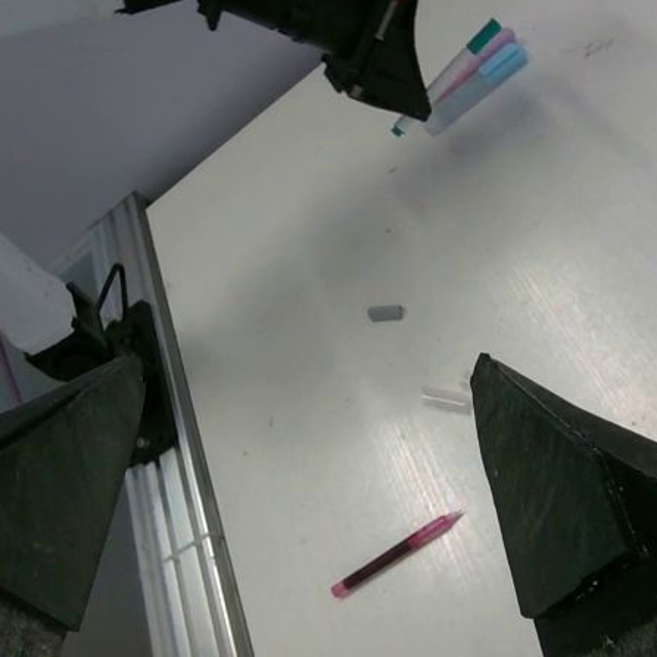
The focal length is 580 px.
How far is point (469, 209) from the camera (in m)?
0.534
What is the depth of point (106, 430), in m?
0.127
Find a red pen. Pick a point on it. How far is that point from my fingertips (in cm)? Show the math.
Where the fingertips would meet: pixel (304, 372), depth ≈ 14.9 cm
Red pen: pixel (398, 557), depth ≈ 44.5 cm
Ahead = object depth - fingertip depth = 44.5 - 14.9 = 29.6 cm
Right of the fingertips ≈ 6.2 cm
Down from the fingertips ≈ 18.0 cm
Distance = sqrt(ahead^2 + right^2 + down^2) = sqrt(29.6^2 + 6.2^2 + 18.0^2) = 35.2 cm
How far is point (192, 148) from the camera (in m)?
0.807
